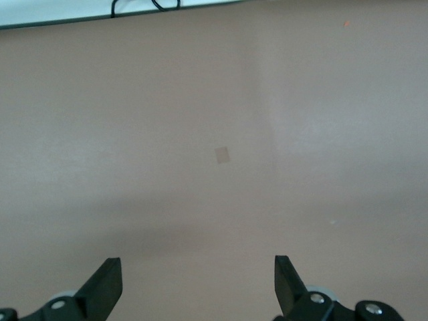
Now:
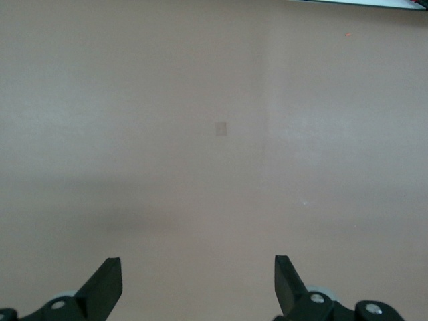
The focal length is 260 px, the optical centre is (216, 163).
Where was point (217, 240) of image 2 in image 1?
[240, 281]
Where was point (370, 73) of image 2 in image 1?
[380, 61]
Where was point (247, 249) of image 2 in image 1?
hidden
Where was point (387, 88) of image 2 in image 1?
[404, 74]
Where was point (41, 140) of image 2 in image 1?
[28, 201]
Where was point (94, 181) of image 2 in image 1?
[93, 237]
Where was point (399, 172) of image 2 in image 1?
out of view
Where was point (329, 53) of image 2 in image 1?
[329, 48]
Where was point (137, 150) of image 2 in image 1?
[134, 195]
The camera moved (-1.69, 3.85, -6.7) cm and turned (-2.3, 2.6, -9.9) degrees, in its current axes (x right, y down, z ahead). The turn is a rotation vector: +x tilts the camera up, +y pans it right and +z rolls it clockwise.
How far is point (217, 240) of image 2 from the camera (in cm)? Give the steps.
Same point in image 1: (240, 281)
Lens distortion: small
With the camera's turn undone = (240, 281) rotated by (2.3, -2.6, 9.9) degrees = (209, 270)
Shift in y = 270 - 240 = 30 px
Pixels from centre = 270 - 163 = 107 px
Depth = (focal length * move down - pixels from centre * move ahead) / shift = (260 * 3.85 - 107 * (-6.7)) / 30 = (1001 - (-716.9)) / 30 = 1717.9 / 30 = 57.3 cm
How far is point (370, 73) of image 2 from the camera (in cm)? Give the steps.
Same point in image 1: (380, 61)
Lens distortion: small
With the camera's turn undone = (380, 61) rotated by (2.3, -2.6, 9.9) degrees = (382, 80)
Shift in x = 382 - 370 = 12 px
Pixels from centre = 382 - 216 = 166 px
Depth = (focal length * move right - pixels from centre * move ahead) / shift = (260 * (-1.69) - 166 * (-6.7)) / 12 = (-439.4 - (-1112.2)) / 12 = 672.8 / 12 = 56.1 cm
